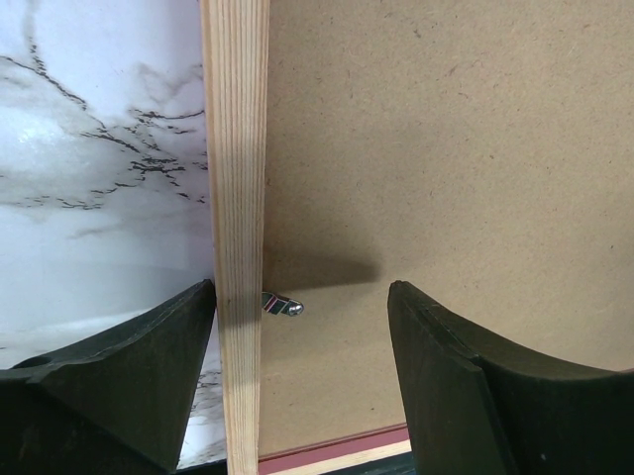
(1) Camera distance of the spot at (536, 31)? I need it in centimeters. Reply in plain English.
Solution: Relative to the camera, the spot at (536, 31) sits at a depth of 12.8 centimeters.
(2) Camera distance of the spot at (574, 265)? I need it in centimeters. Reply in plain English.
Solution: Relative to the camera, the spot at (574, 265) sits at a depth of 20.0 centimeters.
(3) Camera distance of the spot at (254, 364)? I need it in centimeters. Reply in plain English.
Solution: Relative to the camera, the spot at (254, 364) sits at a depth of 15.8 centimeters.
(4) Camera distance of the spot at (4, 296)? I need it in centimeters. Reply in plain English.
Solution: Relative to the camera, the spot at (4, 296) sits at a depth of 13.0 centimeters.
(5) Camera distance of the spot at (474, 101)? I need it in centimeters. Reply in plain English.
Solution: Relative to the camera, the spot at (474, 101) sits at a depth of 13.5 centimeters.
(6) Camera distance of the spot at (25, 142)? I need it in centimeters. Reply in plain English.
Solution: Relative to the camera, the spot at (25, 142) sits at a depth of 10.6 centimeters.
